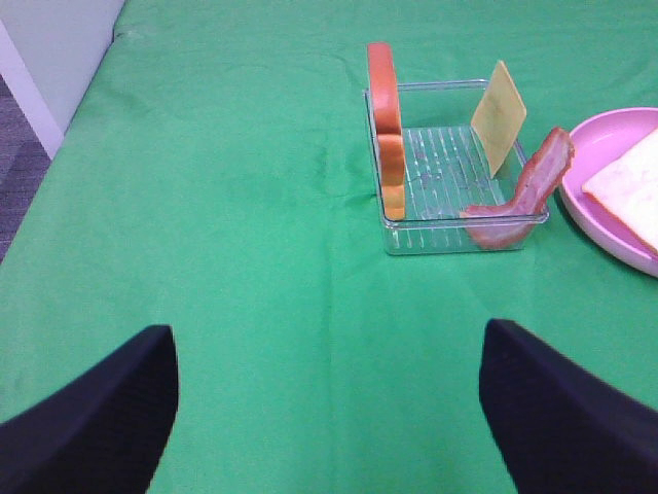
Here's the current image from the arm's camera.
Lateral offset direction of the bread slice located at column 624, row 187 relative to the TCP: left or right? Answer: Right.
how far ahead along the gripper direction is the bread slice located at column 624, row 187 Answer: 32.6 cm.
